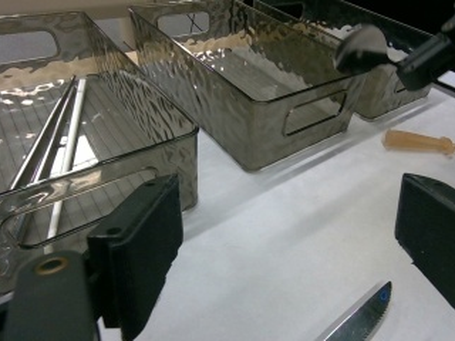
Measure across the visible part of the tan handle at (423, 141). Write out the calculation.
True size ≈ 8.0 cm
Opposite edges: (384, 138), (452, 144)
Size in pixels = √((452 - 384)² + (144 - 138)²) = 68 px
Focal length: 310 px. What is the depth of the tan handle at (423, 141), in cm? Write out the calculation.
Distance = focal length × true size / size in pixels = 310 × 8.0 / 68 = 36.5 cm
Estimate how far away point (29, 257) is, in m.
0.18
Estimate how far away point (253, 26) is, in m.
0.43
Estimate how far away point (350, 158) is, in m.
0.33
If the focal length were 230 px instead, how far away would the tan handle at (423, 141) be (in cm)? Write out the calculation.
Distance = focal length × true size / size in pixels = 230 × 8.0 / 68 = 27.1 cm
